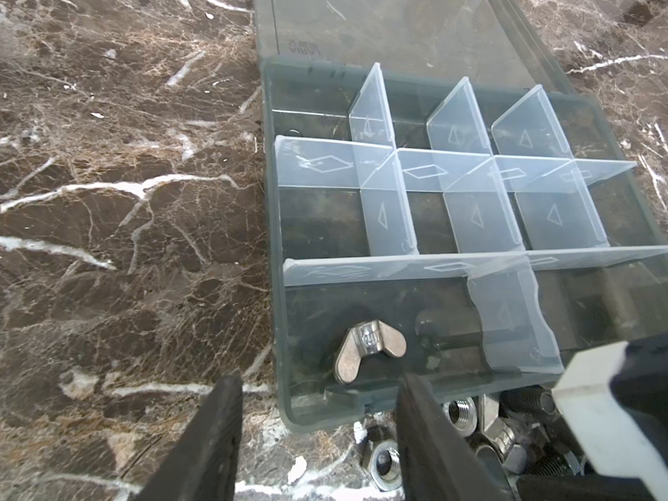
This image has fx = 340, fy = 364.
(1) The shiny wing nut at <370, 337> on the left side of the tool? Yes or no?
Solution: no
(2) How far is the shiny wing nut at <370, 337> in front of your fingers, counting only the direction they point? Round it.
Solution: 8 centimetres.
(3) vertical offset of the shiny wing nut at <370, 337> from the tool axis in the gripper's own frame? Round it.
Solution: Down 7 centimetres.
